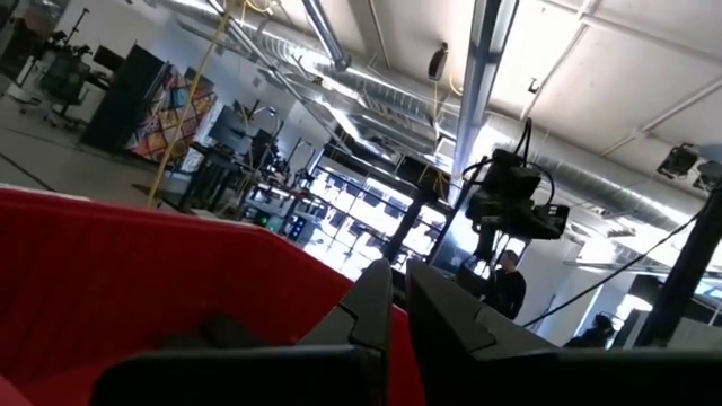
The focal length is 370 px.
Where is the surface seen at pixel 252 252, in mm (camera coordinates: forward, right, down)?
(676, -207, 83)

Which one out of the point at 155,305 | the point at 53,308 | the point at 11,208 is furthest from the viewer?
the point at 155,305

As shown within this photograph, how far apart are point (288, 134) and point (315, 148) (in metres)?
0.50

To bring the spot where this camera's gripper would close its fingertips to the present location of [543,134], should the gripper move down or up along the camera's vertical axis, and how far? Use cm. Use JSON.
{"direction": "up", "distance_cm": 88.2}

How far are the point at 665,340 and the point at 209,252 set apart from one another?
2.715 ft

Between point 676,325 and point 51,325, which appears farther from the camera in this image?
point 676,325

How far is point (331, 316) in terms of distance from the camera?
0.07m

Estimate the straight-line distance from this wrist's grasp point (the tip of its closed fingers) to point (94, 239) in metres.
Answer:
0.37

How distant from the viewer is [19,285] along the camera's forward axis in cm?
31.3

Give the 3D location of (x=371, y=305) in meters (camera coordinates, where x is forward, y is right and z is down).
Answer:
(0.075, 0.002, 0.020)

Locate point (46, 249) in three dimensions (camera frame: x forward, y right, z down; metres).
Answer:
(0.318, -0.280, 0.038)

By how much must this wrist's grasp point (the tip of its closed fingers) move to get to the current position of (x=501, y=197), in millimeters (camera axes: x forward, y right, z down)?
(550, 238, -36)

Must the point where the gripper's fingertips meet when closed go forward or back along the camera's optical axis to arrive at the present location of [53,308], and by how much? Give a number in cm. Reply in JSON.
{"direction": "forward", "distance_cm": 24.6}

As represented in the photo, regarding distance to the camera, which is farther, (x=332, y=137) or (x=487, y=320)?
(x=332, y=137)

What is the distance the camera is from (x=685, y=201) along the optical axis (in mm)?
3915

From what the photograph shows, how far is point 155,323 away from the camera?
1.692 ft

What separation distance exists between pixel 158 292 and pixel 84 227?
177 millimetres

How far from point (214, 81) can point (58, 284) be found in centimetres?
659.8

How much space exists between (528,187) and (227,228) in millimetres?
513

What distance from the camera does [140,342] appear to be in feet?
1.65

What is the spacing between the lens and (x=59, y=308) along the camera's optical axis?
36.1 centimetres

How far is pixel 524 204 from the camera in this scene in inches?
24.53

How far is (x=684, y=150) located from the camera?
132.91 inches

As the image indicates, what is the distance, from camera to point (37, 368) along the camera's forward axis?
372mm

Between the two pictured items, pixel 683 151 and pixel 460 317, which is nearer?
pixel 460 317

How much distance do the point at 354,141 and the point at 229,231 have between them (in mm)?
5704

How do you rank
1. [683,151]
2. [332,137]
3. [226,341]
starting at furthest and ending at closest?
1. [332,137]
2. [683,151]
3. [226,341]
